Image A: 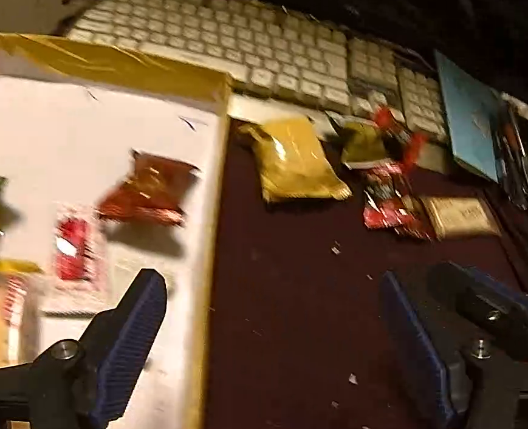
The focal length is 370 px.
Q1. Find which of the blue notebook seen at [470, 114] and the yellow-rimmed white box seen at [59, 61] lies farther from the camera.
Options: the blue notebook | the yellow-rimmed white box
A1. the blue notebook

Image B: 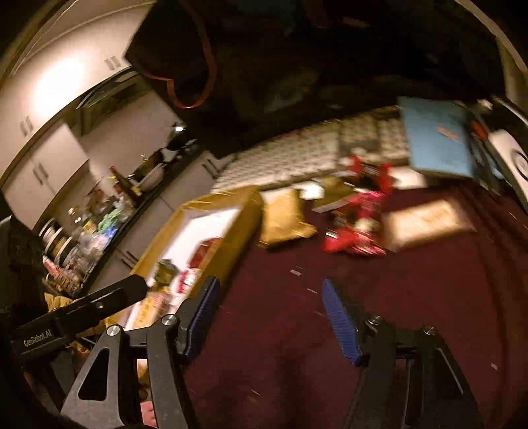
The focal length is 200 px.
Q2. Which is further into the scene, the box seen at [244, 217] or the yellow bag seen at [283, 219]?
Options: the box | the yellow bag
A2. the box

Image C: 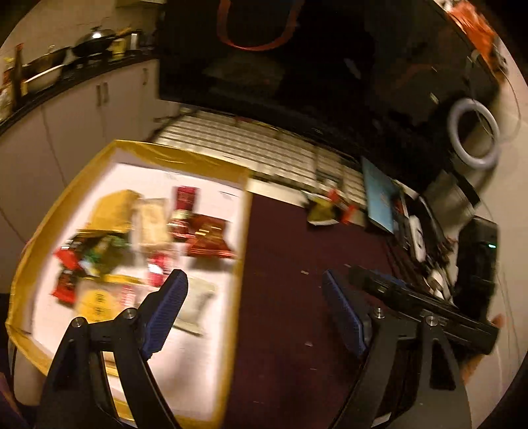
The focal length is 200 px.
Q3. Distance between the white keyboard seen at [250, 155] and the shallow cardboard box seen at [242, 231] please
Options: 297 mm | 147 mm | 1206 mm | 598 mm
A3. 147 mm

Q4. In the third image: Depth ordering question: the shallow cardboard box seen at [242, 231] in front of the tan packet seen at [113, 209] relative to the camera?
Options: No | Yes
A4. No

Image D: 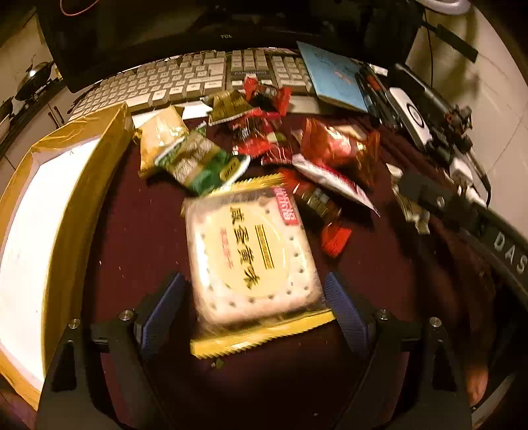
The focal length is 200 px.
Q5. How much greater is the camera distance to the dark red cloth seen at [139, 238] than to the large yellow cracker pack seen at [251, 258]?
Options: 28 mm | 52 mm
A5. 28 mm

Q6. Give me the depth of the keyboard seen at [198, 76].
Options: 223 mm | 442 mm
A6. 223 mm

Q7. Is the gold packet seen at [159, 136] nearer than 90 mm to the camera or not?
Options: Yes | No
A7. No

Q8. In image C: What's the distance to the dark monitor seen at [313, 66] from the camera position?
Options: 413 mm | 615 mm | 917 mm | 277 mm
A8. 277 mm

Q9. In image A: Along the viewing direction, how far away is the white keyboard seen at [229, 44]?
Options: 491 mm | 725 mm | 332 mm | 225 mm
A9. 332 mm

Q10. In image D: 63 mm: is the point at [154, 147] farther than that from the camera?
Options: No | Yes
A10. Yes

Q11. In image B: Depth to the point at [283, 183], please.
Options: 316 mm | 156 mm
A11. 316 mm

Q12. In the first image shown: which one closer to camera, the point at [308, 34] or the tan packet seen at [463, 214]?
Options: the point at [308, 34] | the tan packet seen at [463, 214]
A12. the tan packet seen at [463, 214]

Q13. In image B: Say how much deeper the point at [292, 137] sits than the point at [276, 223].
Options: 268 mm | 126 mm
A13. 126 mm

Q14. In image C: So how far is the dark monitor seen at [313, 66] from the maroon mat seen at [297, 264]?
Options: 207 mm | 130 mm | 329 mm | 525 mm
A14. 329 mm

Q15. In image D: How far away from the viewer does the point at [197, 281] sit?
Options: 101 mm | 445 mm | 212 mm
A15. 101 mm

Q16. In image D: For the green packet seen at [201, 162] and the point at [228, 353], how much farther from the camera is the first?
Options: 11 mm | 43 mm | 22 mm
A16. 43 mm

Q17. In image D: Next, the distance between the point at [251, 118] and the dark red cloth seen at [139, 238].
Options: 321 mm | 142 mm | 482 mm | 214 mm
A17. 142 mm

